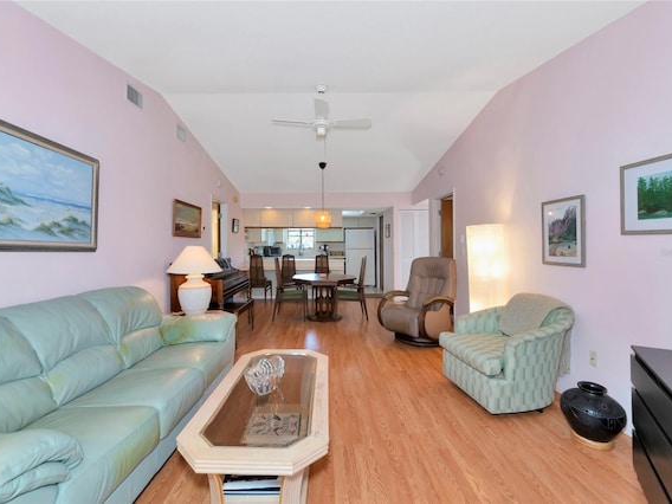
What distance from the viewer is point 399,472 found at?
5.82 ft

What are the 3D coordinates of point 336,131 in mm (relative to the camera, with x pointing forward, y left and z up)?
(4464, 2, 1705)

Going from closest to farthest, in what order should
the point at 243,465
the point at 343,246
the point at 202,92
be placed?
the point at 243,465, the point at 202,92, the point at 343,246

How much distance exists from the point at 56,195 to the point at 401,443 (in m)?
2.80

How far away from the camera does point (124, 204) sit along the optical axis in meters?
2.75

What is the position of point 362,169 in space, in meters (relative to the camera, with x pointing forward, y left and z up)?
(5.63, -0.46, 1.47)

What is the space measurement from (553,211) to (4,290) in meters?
3.94

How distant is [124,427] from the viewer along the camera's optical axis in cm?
137

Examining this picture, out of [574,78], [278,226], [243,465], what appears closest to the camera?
[243,465]

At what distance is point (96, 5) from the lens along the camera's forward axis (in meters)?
1.90

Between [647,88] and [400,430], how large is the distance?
2.68 m

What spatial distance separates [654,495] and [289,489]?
5.10 feet

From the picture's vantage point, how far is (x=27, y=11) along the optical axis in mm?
1861

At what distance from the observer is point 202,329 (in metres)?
2.57

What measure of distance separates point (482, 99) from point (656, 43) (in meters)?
1.79

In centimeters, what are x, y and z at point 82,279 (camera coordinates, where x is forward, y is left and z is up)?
(226, 189, -21)

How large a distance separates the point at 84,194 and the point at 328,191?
15.4ft

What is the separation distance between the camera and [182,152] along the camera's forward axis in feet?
12.8

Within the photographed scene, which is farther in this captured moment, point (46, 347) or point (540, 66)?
point (540, 66)

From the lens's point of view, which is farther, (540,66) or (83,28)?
(540,66)

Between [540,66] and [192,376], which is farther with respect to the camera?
[540,66]

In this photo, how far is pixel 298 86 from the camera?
3188mm

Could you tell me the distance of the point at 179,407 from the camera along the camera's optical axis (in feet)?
5.72
